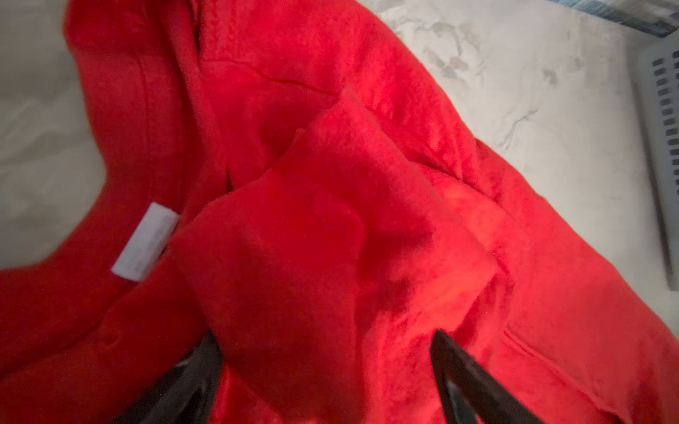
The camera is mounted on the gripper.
Question: The neck label located at column 145, row 242 is how far from the camera, in m? Round it.
Answer: 0.09 meters.

Question: Find the distance between the point at column 582, row 266 and the camera. Use m. Round it.
Answer: 0.20 meters.

Question: Need to know the nearer one: the point at column 252, row 42 or the point at column 436, row 66.
Answer: The point at column 252, row 42.

Question: What distance separates the point at column 78, row 308 from the camera, in m? Round it.
Answer: 0.08 meters.

Question: Estimate how far from the lens the point at column 563, row 288 is. Use m. Round it.
Answer: 0.19 meters.

Question: Which is closer to where the photo was taken from, the point at column 479, row 28 or the point at column 156, row 180?
Answer: The point at column 156, row 180.

Question: Find the distance between the point at column 479, row 28 and the point at column 78, row 308. Use m. Round it.
Answer: 0.27 meters.

Question: Tell me the distance between the neck label located at column 145, row 242 and the point at column 252, row 42. Use m. Round it.
Answer: 0.09 meters.

